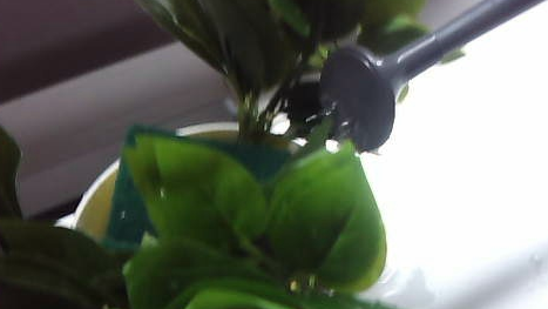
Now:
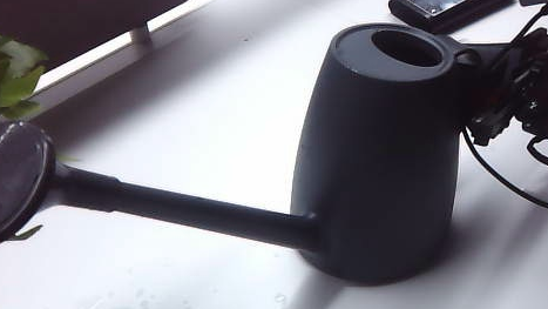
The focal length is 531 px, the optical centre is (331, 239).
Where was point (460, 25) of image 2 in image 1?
out of view
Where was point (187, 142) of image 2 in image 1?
[470, 79]
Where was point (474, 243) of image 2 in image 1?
out of view
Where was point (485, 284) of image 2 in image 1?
out of view
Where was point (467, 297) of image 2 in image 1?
out of view
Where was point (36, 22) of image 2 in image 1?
out of view
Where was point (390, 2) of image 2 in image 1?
out of view
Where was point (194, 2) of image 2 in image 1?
out of view
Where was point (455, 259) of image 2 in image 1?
out of view
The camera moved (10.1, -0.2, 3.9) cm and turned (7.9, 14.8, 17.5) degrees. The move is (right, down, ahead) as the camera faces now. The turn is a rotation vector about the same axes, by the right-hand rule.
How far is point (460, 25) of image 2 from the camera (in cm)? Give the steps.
In image 1: out of view, so can't triangulate
Depth ≈ 69.1 cm
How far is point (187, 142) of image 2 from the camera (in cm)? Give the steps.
In image 1: (470, 79)
Lens distortion: small
Corrected for the turn = (470, 79) rotated by (-7.9, -14.8, -17.5) degrees = (289, 146)
Parallax in x = 289 − 187 = 102 px
Pixels from centre = 289 − 331 = -42 px
Depth = (focal length × move right − pixels from centre × move ahead) / parallax = (531 × 10.1 − (-42) × 3.9) / 102 = (5363.1 − (-163.8)) / 102 = 5526.9 / 102 = 54.2 cm
